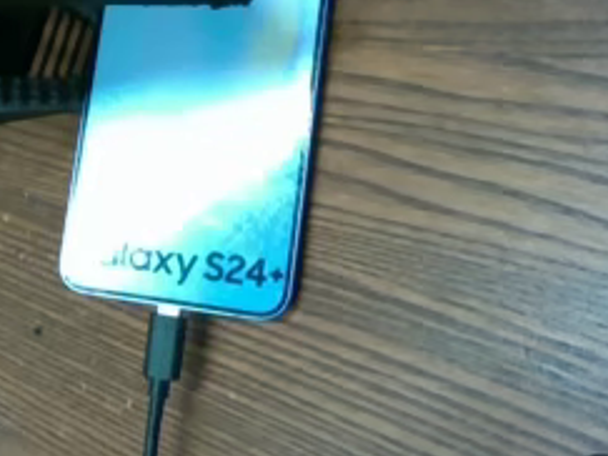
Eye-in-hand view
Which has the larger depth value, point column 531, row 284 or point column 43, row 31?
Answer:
Of the two, point column 531, row 284 and point column 43, row 31, the farther is point column 43, row 31.
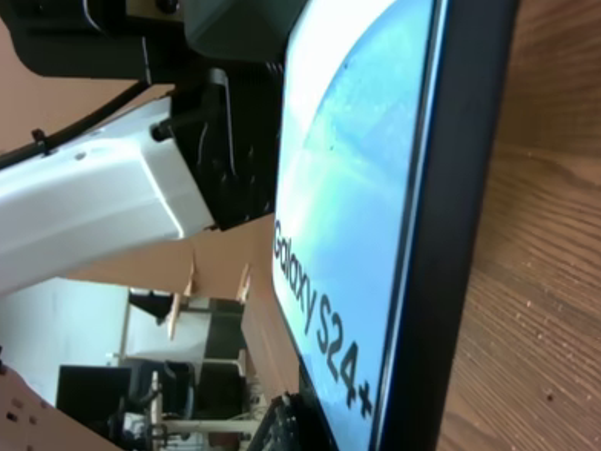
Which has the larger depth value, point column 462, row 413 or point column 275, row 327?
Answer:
Of the two, point column 462, row 413 and point column 275, row 327, the farther is point column 275, row 327.
